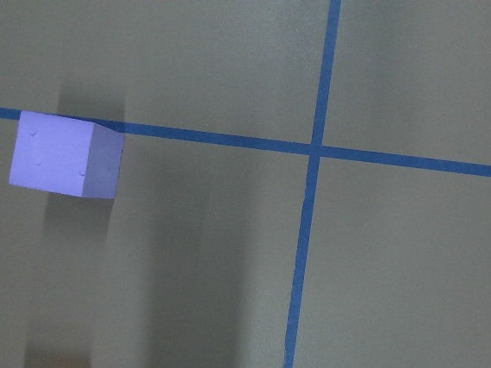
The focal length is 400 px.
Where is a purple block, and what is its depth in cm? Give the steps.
Pixel: (64, 155)
Endpoints: (61, 192), (73, 119)
Span in pixels = sqrt((73 - 61)**2 + (192 - 119)**2) = 74 px
Physical span ~ 5.9 cm
Distance from the camera = focal length * physical span / span in pixels = 400 * 5.9 / 74 = 31.9 cm
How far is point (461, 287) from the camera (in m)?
0.362
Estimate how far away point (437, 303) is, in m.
0.362
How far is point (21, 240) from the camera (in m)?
0.377
